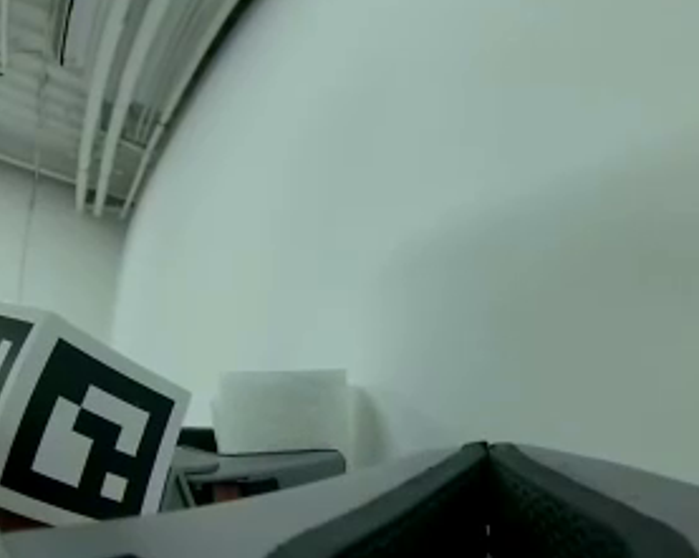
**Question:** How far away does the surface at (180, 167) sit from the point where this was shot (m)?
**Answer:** About 1.482 m

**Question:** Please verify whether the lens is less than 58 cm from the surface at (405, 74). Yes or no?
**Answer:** Yes

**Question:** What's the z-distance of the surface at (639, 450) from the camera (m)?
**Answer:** About 0.125 m

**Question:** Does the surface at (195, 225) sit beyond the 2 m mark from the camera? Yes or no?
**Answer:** No

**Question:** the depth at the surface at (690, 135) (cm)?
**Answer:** About 12.2 cm

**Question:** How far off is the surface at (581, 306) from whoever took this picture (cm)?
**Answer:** About 15.9 cm

